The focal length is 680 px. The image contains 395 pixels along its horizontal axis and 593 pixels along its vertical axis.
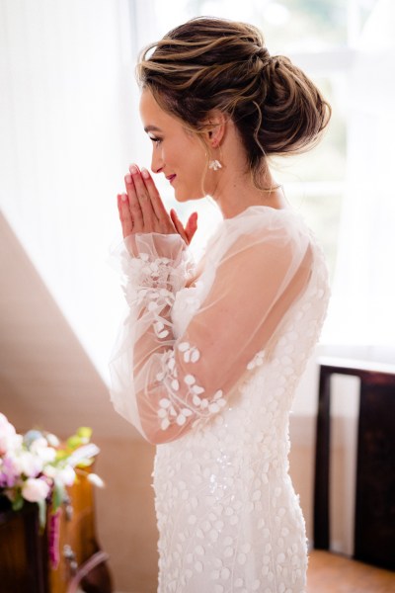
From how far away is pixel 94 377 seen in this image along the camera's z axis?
2244 mm

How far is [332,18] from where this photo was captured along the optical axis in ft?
7.17

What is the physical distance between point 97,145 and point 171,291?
3.06 ft

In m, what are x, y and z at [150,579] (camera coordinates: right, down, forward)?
(-0.18, 1.07, 2.60)

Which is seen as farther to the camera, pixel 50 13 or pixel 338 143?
pixel 338 143

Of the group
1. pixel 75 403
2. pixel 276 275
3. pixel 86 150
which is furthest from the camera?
pixel 75 403

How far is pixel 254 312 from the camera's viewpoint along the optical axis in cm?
112

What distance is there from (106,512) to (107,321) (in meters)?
0.86

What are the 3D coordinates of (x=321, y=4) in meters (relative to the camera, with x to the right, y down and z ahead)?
(0.39, -0.93, 2.18)

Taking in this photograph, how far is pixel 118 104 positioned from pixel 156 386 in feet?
4.44

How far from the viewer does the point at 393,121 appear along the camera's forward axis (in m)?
2.08

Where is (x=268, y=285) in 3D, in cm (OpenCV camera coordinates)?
(12, -2, 112)

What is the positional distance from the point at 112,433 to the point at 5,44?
4.86 feet

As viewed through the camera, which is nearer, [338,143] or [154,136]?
[154,136]

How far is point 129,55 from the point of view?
7.46ft

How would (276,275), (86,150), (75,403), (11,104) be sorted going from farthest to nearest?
1. (75,403)
2. (86,150)
3. (11,104)
4. (276,275)

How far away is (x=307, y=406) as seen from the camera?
2.29 m

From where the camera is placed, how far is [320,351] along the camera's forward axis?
2273 mm

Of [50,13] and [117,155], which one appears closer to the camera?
[50,13]

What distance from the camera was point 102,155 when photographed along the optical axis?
83.4 inches

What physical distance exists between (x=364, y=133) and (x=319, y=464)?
3.36 feet

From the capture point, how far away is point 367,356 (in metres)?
2.20

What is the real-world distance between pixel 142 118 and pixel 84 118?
766mm
